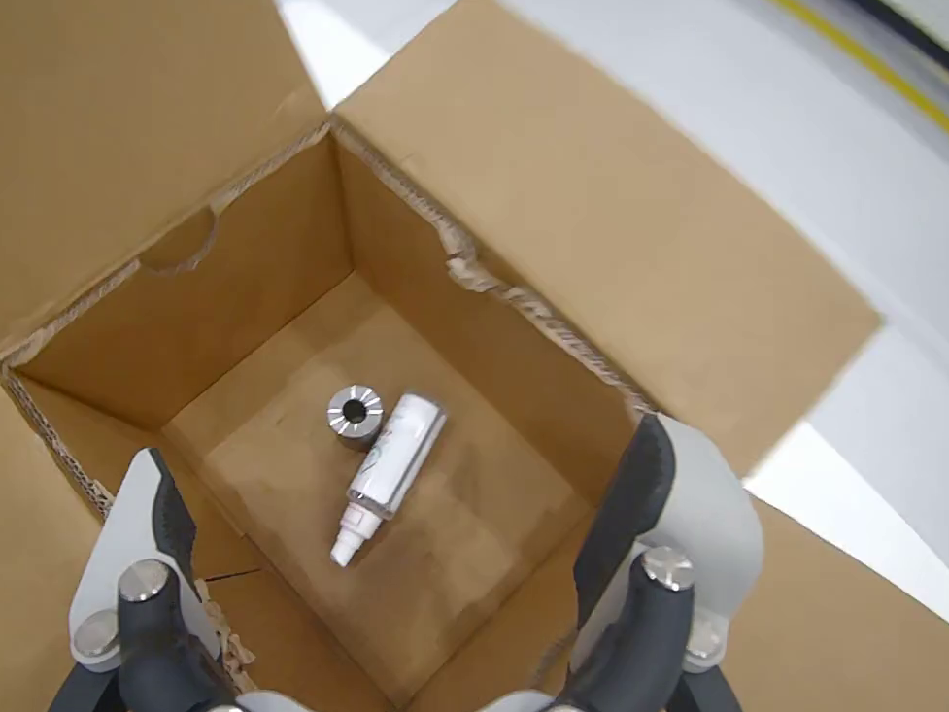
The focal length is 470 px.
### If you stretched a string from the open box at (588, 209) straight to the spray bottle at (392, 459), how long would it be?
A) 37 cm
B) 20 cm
B) 20 cm

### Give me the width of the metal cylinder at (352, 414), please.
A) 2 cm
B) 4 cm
B) 4 cm

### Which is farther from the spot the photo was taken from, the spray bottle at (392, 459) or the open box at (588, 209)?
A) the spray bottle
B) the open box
A) the spray bottle

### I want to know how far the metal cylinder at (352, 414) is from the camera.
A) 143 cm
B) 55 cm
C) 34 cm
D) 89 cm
C) 34 cm

